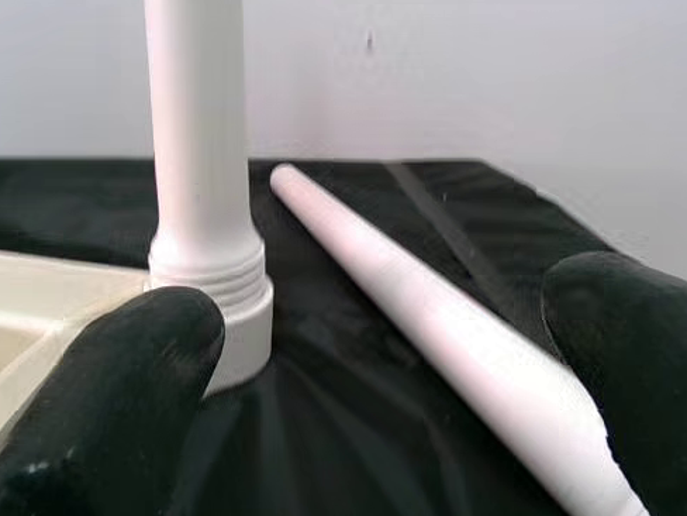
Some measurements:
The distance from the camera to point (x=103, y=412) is 6.3 cm.
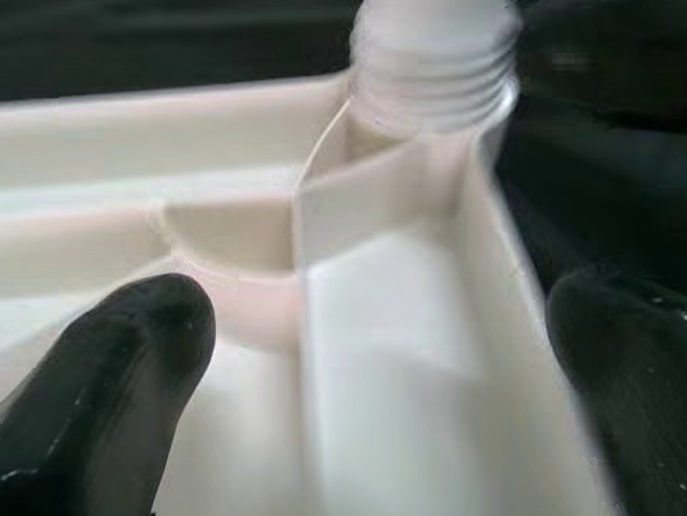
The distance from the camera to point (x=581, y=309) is 9.0 cm.
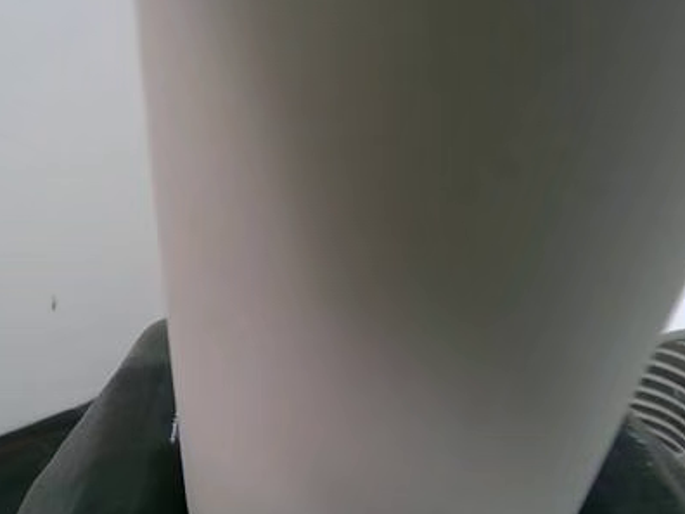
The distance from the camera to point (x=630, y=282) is 5.8 cm.
